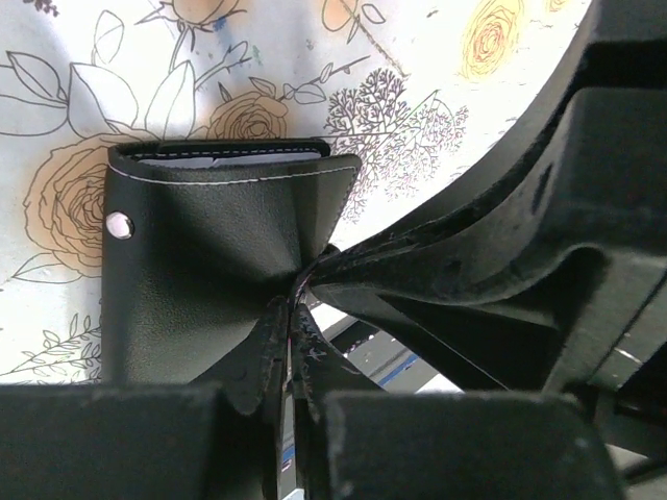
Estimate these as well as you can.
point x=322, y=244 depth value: 15.0 cm
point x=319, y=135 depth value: 14.2 cm
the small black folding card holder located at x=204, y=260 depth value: 12.0 cm
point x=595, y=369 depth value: 7.6 cm
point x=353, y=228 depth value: 18.3 cm
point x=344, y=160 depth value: 13.7 cm
